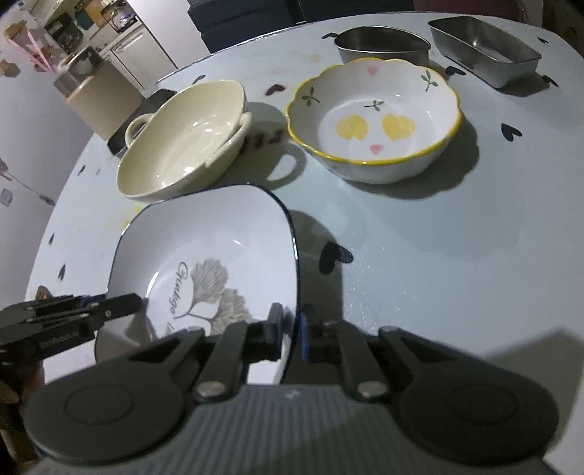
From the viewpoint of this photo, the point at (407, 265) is 176 mm away.
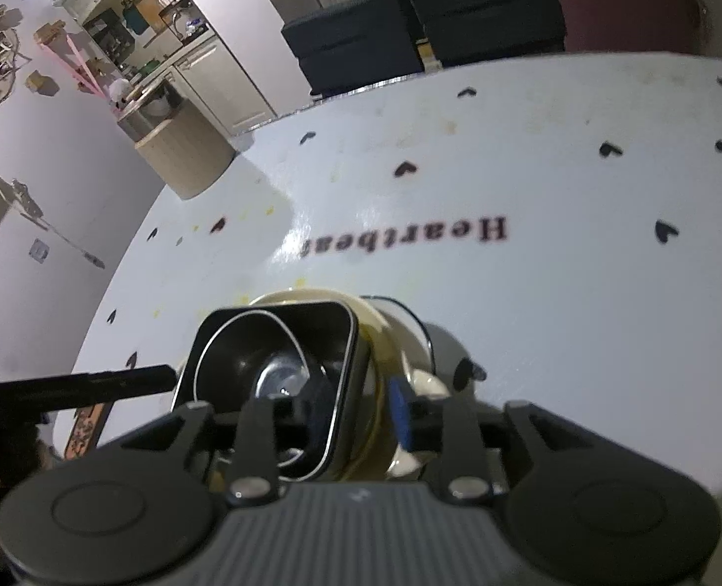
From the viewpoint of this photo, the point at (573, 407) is 202 mm away.
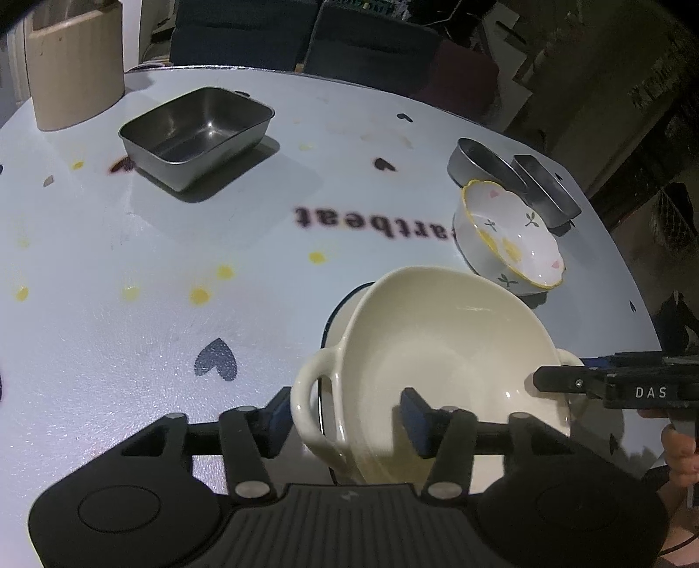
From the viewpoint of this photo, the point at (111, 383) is 157 mm away.
